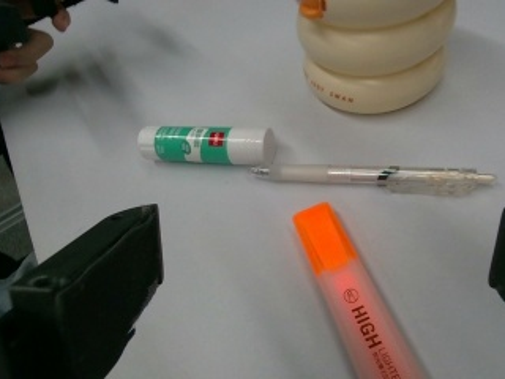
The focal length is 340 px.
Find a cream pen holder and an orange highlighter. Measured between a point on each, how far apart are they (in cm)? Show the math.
Cream pen holder: pixel (373, 43), depth ≈ 19.4 cm
Orange highlighter: pixel (379, 351), depth ≈ 14.7 cm
Difference across the image ≈ 15.3 cm
Depth difference = 19.4 − 14.7 = 4.7 cm
Total distance = √(difference across the image² + depth difference²) = √(15.3² + 4.7²) = 16.0 cm
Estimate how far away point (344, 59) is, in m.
0.205
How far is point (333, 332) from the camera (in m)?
0.166
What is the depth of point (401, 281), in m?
0.174
